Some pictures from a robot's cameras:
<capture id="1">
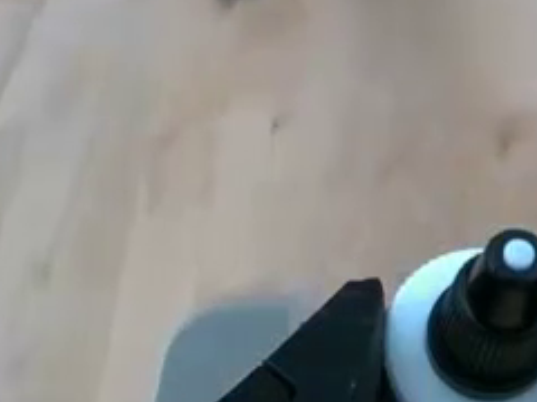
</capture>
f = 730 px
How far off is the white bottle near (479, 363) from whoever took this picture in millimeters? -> 80 mm or so.
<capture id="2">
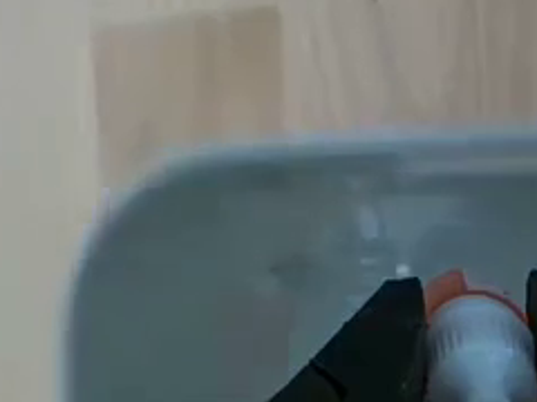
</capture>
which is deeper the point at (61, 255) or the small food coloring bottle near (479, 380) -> The farther one is the point at (61, 255).
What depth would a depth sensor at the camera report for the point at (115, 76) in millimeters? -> 189 mm from the camera.
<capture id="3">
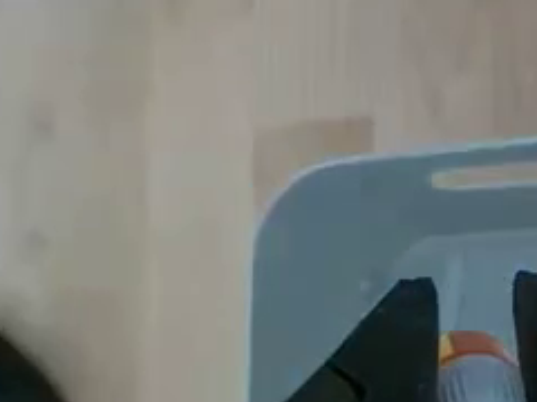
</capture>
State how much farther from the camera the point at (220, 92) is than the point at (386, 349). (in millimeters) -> Roughly 212 mm.
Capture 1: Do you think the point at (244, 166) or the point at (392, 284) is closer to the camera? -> It looks like the point at (392, 284) is nearer.
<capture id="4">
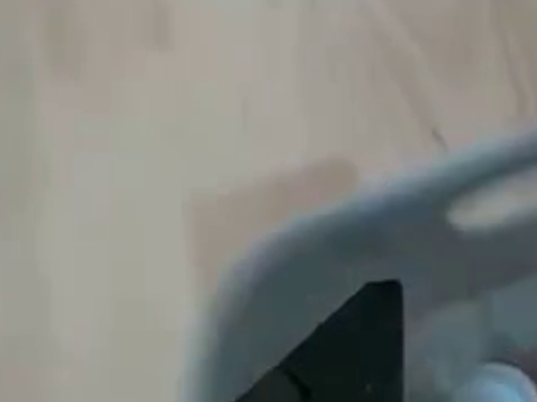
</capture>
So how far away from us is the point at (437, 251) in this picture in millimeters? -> Close to 173 mm.
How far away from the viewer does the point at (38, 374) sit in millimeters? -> Its depth is about 213 mm.
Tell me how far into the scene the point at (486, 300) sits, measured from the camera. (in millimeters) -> Close to 164 mm.
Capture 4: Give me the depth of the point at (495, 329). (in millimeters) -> It's roughly 161 mm from the lens.
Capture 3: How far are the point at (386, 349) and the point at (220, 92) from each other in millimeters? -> It's about 222 mm.
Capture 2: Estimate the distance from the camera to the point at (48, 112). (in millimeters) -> Approximately 195 mm.
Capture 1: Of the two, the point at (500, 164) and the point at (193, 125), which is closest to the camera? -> Looks like the point at (500, 164).
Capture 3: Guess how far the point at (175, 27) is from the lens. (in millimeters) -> I'd estimate 308 mm.
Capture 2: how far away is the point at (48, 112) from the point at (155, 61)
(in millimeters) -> It's about 31 mm.
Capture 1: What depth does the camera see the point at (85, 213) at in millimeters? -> The point at (85, 213) sits about 440 mm away.
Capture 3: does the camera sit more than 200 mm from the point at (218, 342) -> Yes
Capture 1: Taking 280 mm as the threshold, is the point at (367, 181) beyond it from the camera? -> Yes
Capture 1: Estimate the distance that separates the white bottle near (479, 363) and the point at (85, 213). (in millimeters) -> 381 mm
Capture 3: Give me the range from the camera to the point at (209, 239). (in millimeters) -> Approximately 280 mm.
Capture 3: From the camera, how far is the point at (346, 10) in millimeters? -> Close to 273 mm.
